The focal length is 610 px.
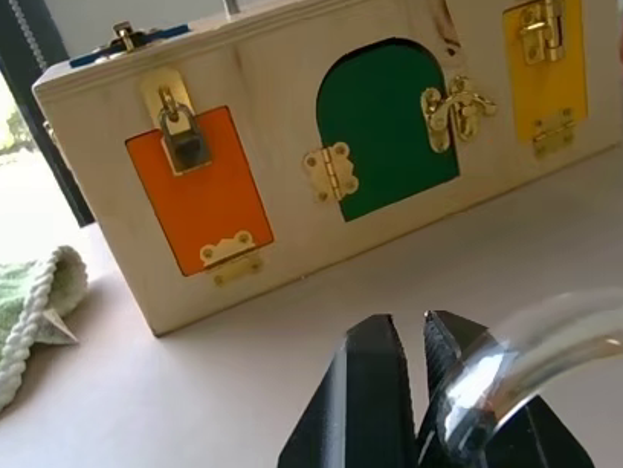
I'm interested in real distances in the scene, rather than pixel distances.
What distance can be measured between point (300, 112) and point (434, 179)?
0.085 m

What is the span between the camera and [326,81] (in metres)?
0.289

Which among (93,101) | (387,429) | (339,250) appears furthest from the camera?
(339,250)

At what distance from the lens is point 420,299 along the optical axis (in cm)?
27.1

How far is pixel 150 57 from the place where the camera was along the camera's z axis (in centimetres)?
26.2

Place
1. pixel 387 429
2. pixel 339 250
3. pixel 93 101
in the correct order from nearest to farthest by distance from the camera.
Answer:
1. pixel 387 429
2. pixel 93 101
3. pixel 339 250

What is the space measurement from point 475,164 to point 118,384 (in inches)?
8.51

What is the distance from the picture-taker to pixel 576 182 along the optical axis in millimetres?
332

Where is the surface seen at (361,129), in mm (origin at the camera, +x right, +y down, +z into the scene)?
(25, -51, 303)

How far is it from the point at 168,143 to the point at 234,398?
0.116 meters

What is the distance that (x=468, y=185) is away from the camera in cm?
33.5

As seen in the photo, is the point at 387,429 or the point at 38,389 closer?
the point at 387,429

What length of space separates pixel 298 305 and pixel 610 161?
0.659 ft

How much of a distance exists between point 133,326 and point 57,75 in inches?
5.28

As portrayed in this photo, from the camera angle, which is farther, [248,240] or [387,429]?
[248,240]

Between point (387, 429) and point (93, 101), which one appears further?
point (93, 101)

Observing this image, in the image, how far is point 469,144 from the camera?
12.85 inches

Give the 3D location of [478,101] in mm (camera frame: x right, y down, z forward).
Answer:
(87, -69, 317)

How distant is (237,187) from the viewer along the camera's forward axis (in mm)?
293

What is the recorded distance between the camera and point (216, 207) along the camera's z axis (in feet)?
0.963

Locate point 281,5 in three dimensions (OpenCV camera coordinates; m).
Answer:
(-0.012, -0.098, 0.271)

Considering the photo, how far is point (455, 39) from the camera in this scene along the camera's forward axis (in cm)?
30.4

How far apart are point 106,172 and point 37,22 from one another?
41.3 centimetres
